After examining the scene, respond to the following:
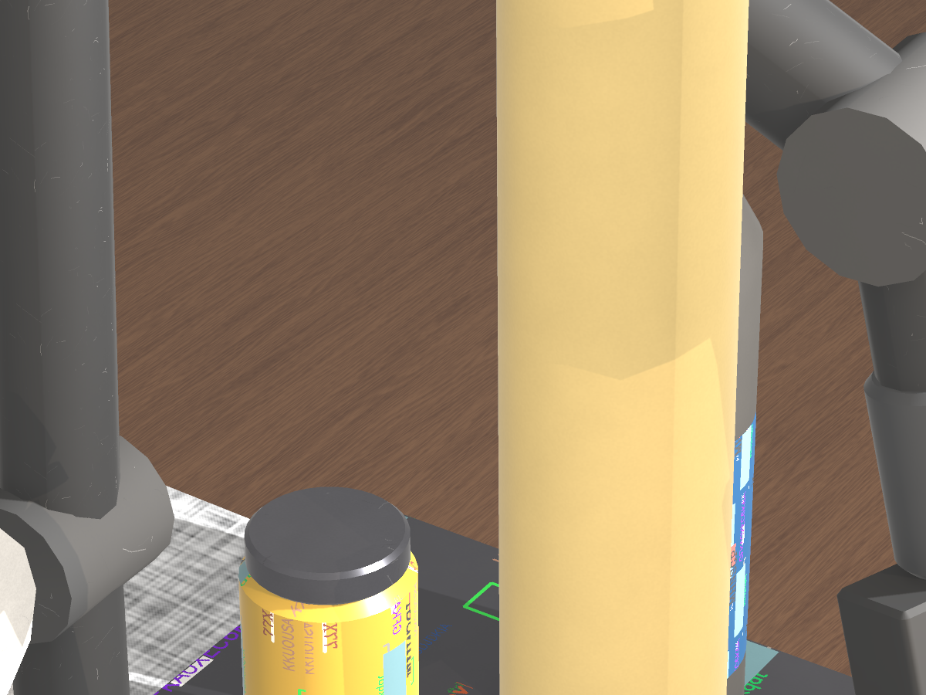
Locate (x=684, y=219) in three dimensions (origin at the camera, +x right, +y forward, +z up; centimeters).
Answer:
(5.0, 85.8, 2.9)

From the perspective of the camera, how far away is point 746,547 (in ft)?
5.057

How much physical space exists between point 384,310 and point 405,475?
258 millimetres

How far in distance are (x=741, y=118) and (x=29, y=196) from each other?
0.533 metres

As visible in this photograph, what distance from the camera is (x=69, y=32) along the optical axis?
1320mm

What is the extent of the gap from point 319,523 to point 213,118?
2.038 meters

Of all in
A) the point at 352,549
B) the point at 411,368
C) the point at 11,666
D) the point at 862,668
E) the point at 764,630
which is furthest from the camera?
the point at 411,368

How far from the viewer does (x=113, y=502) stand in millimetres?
1436

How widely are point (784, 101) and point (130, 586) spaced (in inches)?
23.50

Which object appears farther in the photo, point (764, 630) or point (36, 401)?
point (764, 630)

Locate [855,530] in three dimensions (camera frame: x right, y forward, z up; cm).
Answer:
(30.1, 292.8, -14.0)

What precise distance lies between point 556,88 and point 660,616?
0.142 meters

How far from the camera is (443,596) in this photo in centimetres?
168.1

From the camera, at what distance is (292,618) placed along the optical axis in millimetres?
1486

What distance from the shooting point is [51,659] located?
1.458m

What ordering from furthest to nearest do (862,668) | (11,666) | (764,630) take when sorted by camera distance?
(764,630) > (11,666) > (862,668)

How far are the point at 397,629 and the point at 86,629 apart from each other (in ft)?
0.418

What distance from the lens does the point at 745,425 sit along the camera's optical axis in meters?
1.505

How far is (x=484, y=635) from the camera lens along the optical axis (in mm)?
1656

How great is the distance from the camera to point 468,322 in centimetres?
320.0

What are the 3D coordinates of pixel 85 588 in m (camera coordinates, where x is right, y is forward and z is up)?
(-0.141, 1.424, -0.090)

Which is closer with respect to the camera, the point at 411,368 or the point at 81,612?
the point at 81,612
